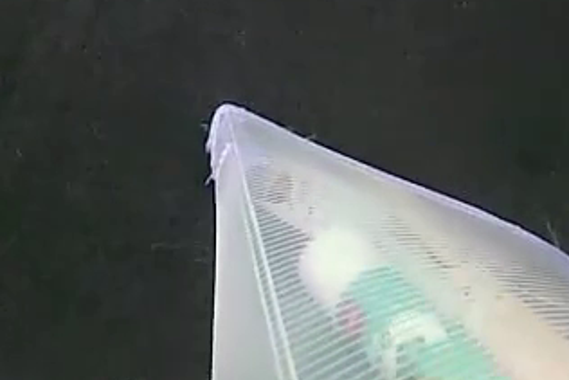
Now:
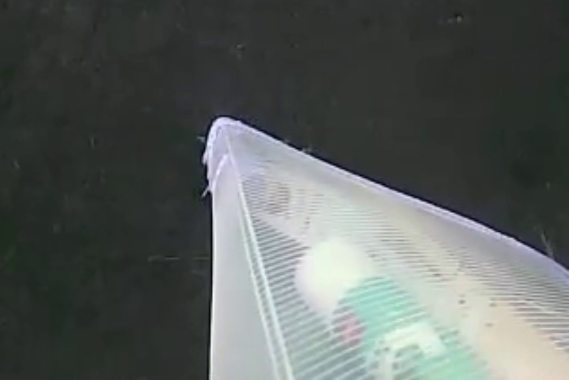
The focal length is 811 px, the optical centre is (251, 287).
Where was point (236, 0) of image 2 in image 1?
out of view
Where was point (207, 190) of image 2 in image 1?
[211, 178]
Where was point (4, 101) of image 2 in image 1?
[6, 89]
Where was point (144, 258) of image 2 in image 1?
[147, 246]
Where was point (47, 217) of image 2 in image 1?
[50, 205]
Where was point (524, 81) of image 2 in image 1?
[530, 69]
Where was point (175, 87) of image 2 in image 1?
[178, 74]
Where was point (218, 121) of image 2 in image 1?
[222, 108]
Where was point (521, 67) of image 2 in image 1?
[526, 55]
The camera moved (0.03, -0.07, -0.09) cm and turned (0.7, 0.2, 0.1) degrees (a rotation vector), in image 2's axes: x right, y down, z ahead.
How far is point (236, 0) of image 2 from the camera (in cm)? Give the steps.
Same point in image 1: out of view, so can't triangulate
Depth by eye ≈ 28.7 cm
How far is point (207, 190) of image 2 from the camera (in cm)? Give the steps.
Same point in image 1: (211, 178)
Lens distortion: small
With the camera's turn undone = (211, 178) rotated by (-0.7, -0.2, -0.1) degrees = (208, 188)
Disparity in y = 188 - 190 = -2 px, too small to triangulate
Depth by eye ≈ 28.4 cm
